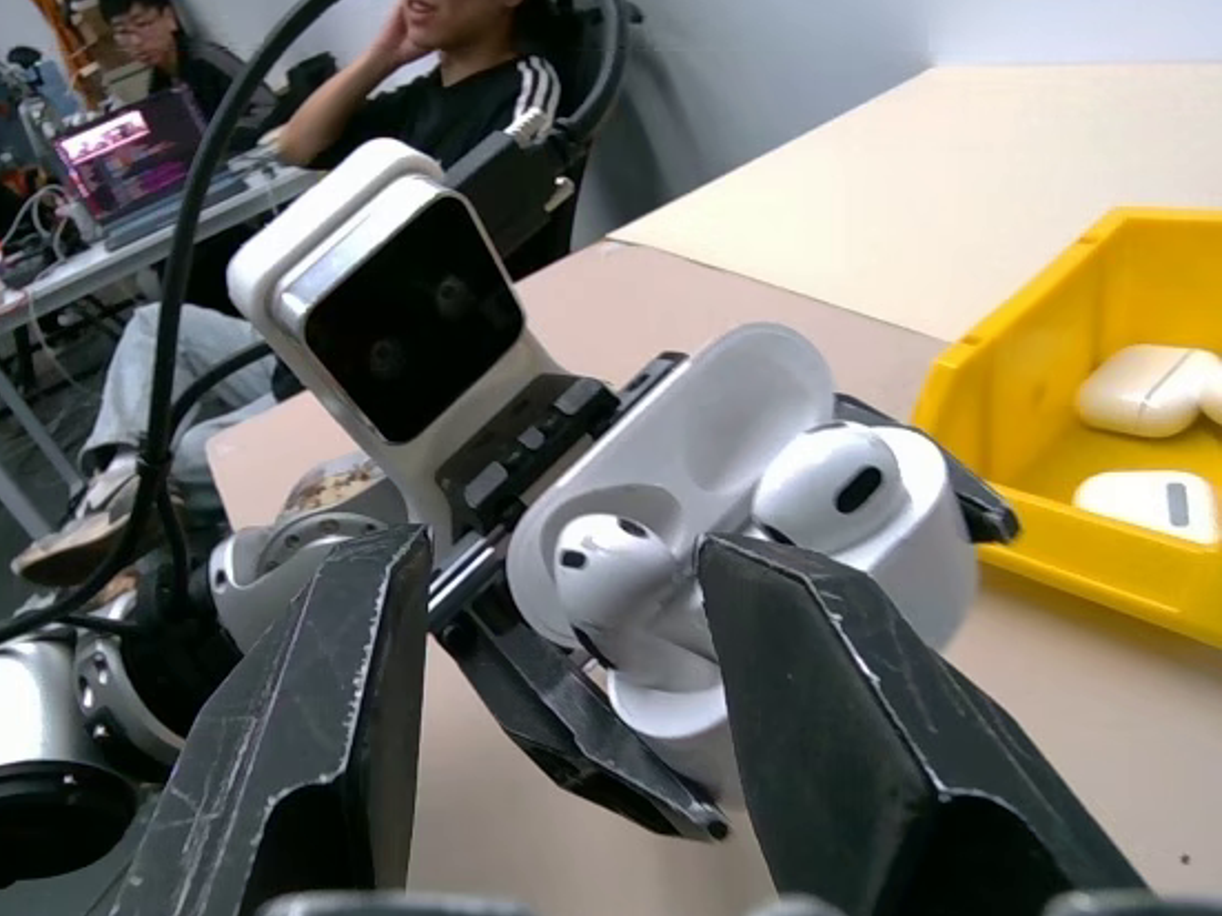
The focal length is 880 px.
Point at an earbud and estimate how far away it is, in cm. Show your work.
Position in the image: (830, 491)
Edge pixels: (787, 447), (871, 538)
Apparent size = √((871 − 787)² + (538 − 447)²) = 124 px
Physical size ≈ 1.6 cm
Depth = focal length × physical size / apparent size = 880 × 1.6 / 124 = 11.4 cm
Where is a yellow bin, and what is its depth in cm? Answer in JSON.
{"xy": [1141, 280], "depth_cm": 35.8}
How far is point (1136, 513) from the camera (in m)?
0.292
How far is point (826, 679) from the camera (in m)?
0.071
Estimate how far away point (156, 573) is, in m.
0.275
